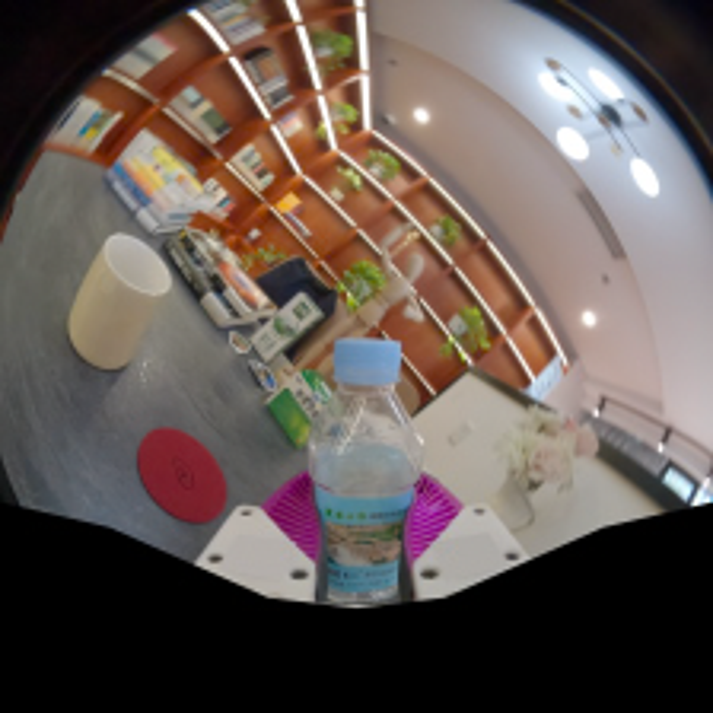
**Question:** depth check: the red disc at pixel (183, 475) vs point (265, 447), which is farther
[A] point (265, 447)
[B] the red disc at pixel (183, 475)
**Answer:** A

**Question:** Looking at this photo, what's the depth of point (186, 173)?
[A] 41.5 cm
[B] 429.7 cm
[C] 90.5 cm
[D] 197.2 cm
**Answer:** A

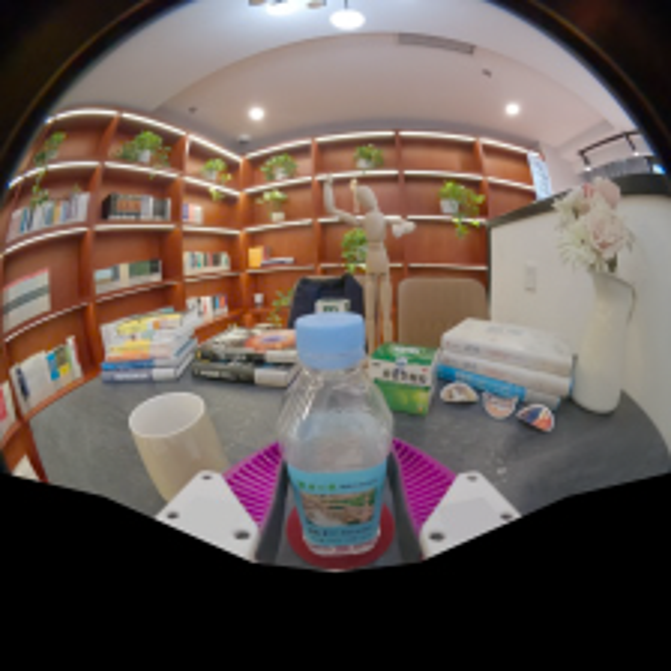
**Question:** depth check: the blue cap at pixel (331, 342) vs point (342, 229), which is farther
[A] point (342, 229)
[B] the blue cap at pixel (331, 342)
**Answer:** A

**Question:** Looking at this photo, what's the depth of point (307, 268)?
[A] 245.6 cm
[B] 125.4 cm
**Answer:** A

